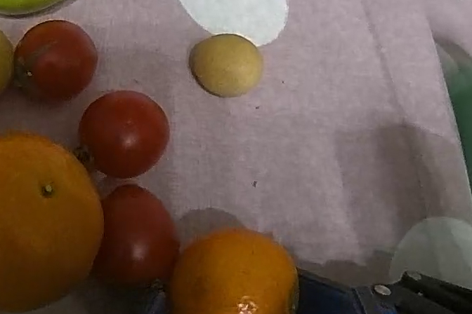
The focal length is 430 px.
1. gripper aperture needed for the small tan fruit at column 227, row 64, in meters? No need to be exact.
0.03
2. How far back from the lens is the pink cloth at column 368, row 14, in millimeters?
245
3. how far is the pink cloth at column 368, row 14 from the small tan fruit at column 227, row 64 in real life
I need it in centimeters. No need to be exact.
13
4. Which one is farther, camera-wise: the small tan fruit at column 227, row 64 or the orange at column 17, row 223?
small tan fruit
